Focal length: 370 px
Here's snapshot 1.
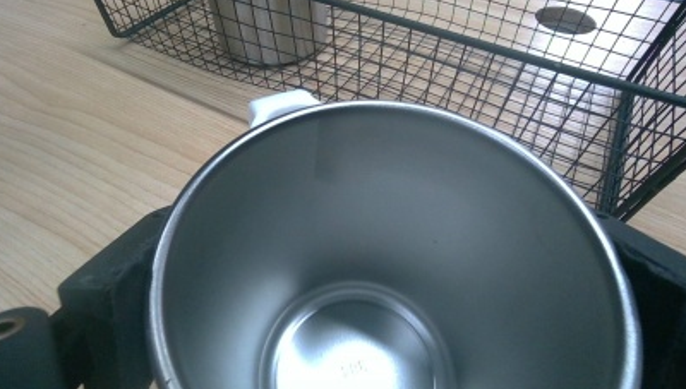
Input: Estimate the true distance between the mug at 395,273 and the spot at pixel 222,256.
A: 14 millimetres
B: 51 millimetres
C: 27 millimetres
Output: B
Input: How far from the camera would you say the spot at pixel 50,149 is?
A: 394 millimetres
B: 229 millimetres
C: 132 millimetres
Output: B
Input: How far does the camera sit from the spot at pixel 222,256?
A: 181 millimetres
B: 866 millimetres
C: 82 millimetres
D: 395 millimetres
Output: C
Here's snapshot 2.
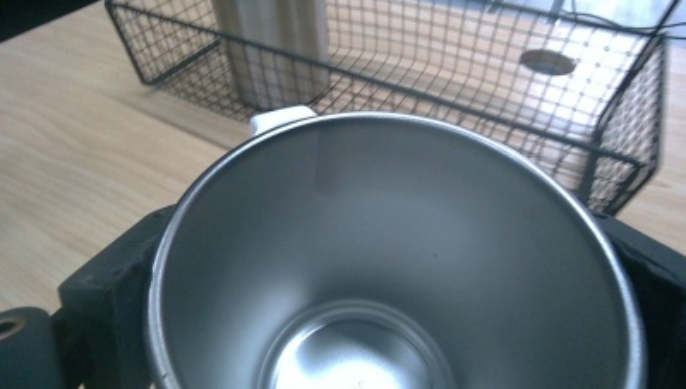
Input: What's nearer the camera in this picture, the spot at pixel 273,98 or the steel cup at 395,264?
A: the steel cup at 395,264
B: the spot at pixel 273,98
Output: A
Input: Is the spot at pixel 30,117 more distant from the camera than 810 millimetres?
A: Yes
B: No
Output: B
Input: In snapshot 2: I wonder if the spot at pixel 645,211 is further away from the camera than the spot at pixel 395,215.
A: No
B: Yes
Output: B
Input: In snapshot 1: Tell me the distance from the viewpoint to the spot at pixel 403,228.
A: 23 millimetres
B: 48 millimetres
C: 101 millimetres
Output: C
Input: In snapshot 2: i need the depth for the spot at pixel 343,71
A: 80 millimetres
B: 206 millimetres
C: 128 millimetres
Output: B
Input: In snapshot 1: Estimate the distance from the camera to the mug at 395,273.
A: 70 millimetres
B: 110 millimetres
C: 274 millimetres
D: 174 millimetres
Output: B
